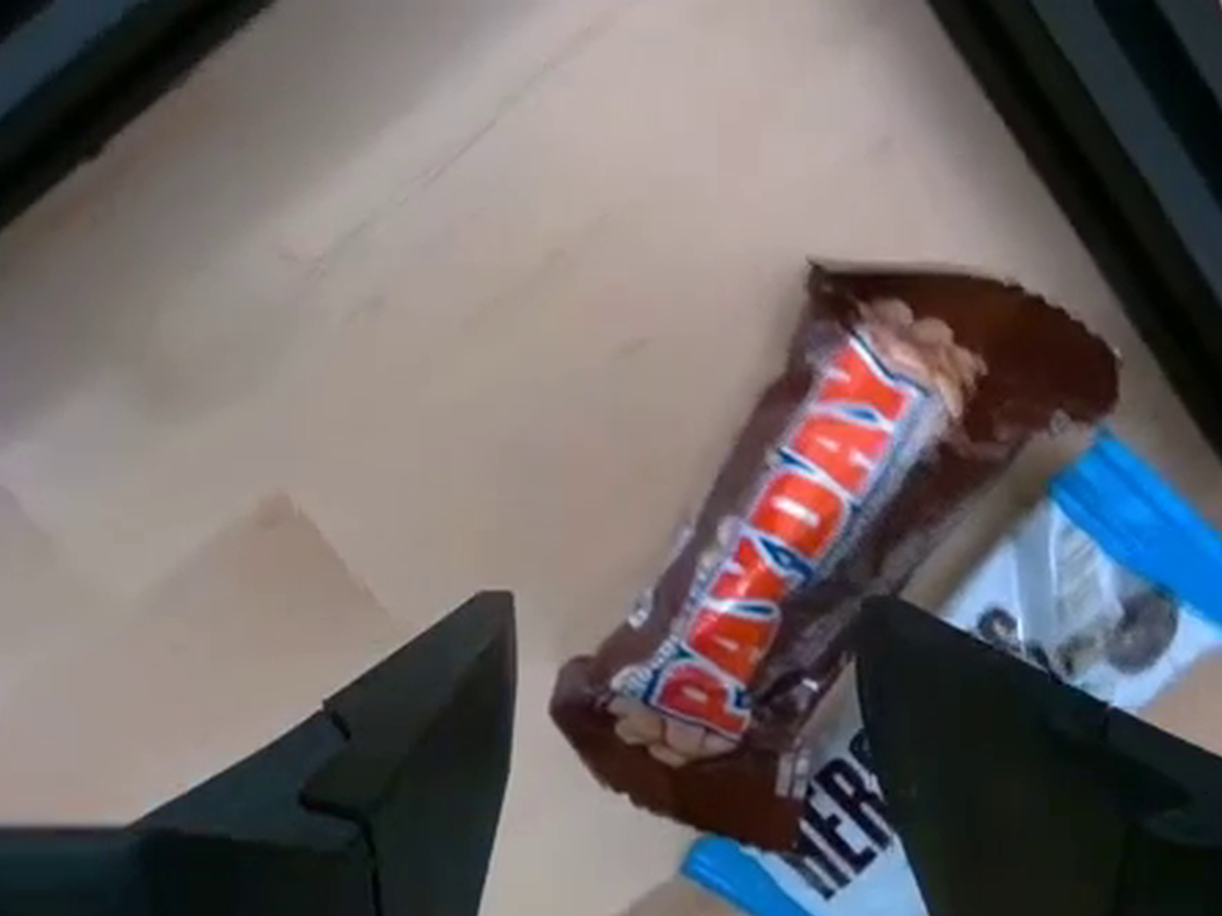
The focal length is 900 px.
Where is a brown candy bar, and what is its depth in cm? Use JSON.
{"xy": [944, 362], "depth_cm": 11.8}
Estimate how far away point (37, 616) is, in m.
0.137
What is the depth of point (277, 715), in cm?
14.1
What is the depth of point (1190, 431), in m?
0.138
